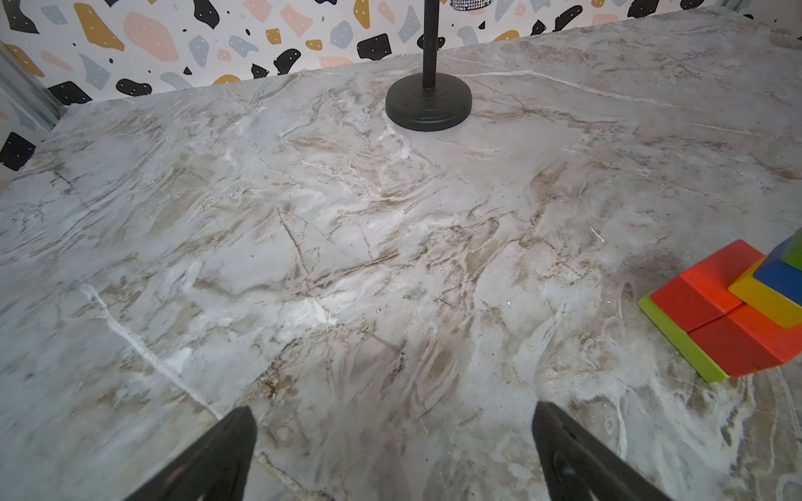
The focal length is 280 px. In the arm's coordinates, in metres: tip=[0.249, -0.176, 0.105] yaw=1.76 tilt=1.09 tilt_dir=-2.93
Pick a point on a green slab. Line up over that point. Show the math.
Green slab: pixel (708, 369)
Where the gripper would land: (397, 452)
Error right in the picture ≈ 0.202 m
Error up in the picture ≈ 0.040 m
Picture right, in the arm's axes = (cos(yaw), sin(yaw)) = (cos(1.76), sin(1.76)) = (-0.188, 0.982)
Picture up, in the arm's axes = (-sin(yaw), cos(yaw)) = (-0.982, -0.188)
Move = error right · picture right + error up · picture up = 0.202 · (-0.188, 0.982) + 0.040 · (-0.982, -0.188) = (-0.077, 0.191) m
New position = tip + move = (0.249, -0.176) + (-0.077, 0.191) = (0.172, 0.015) m
Distance to move = √((-0.077)² + 0.191²) = 0.206 m
Lined up already (within 0.02 m)? 0.206 ≥ 0.02, so no
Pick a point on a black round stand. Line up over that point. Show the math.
Black round stand: pixel (435, 108)
Where the gripper would land: (397, 452)
Error right in the picture ≈ 0.050 m
Error up in the picture ≈ 0.338 m
Picture right, in the arm's axes = (cos(yaw), sin(yaw)) = (cos(1.76), sin(1.76)) = (-0.188, 0.982)
Picture up, in the arm's axes = (-sin(yaw), cos(yaw)) = (-0.982, -0.188)
Move = error right · picture right + error up · picture up = 0.050 · (-0.188, 0.982) + 0.338 · (-0.982, -0.188) = (-0.341, -0.014) m
New position = tip + move = (0.249, -0.176) + (-0.341, -0.014) = (-0.092, -0.190) m
Distance to move = √((-0.341)² + (-0.014)²) = 0.341 m
Lined up already (within 0.02 m)? 0.341 ≥ 0.02, so no
